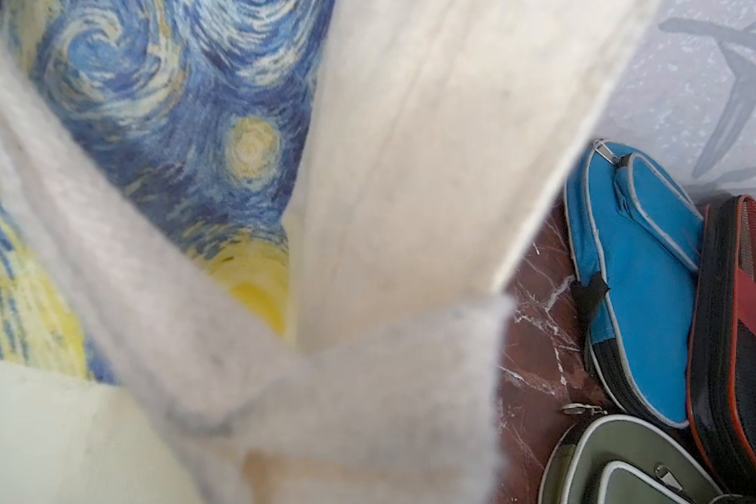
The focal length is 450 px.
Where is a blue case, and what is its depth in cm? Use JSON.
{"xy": [635, 223], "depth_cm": 40.7}
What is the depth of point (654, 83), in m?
0.45
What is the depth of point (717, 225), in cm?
44.0
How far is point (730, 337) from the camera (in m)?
0.35
